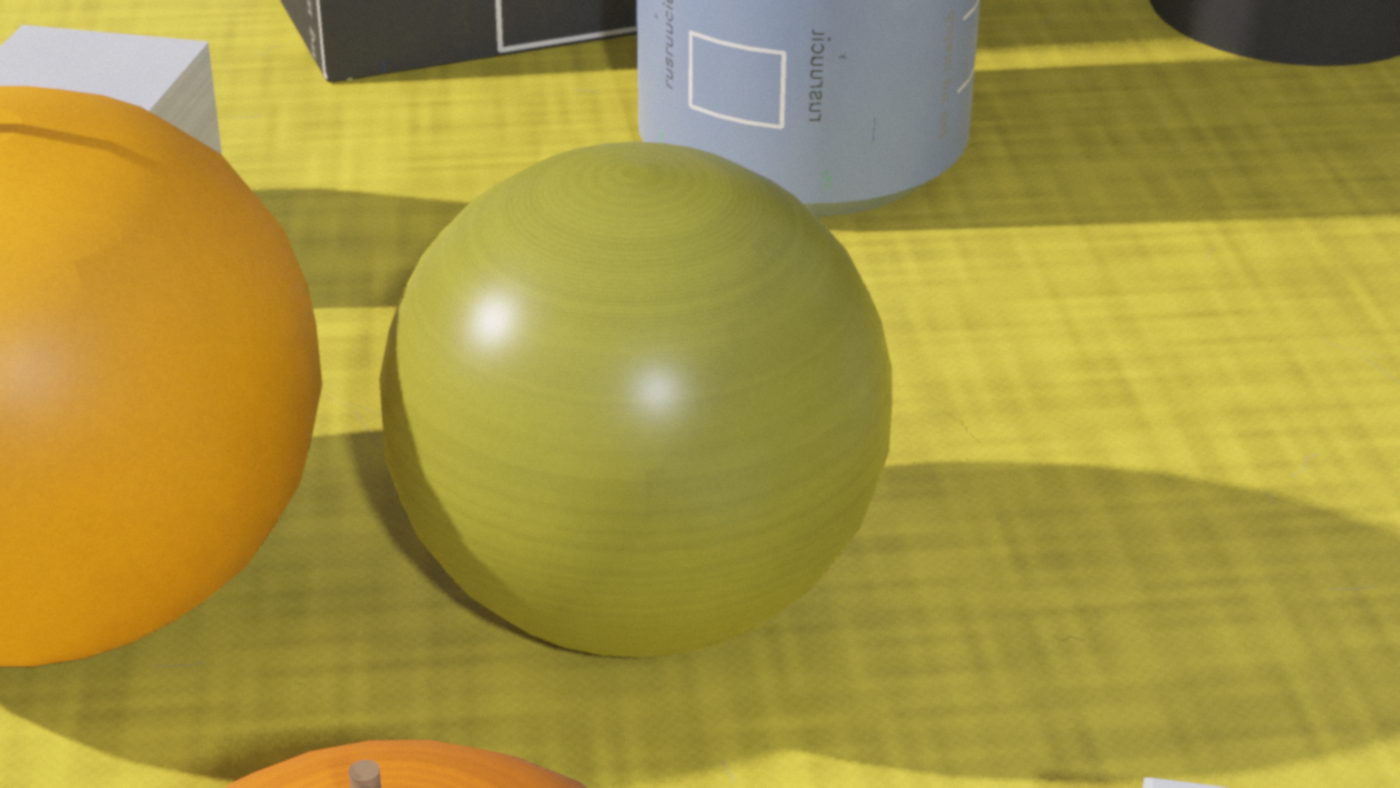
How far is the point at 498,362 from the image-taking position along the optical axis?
26.8 centimetres

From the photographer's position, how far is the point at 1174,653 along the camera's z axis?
0.307m

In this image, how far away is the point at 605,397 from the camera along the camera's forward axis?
26.4cm

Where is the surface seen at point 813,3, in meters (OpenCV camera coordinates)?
(0.019, -0.065, 0.378)

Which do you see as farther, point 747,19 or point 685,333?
point 747,19

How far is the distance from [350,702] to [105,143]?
7.8cm

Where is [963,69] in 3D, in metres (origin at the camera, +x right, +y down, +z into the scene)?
(0.047, -0.057, 0.402)

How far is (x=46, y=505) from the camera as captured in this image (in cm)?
26.5

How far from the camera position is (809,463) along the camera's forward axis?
0.273m

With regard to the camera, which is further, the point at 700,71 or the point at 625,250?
the point at 700,71

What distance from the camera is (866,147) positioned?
0.394m

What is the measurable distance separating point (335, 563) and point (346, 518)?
0.035ft

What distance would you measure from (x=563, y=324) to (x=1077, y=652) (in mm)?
90

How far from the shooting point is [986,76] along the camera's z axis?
0.455m

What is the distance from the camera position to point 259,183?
0.416 meters

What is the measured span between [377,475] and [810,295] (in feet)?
0.303

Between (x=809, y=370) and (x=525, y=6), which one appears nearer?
(x=809, y=370)
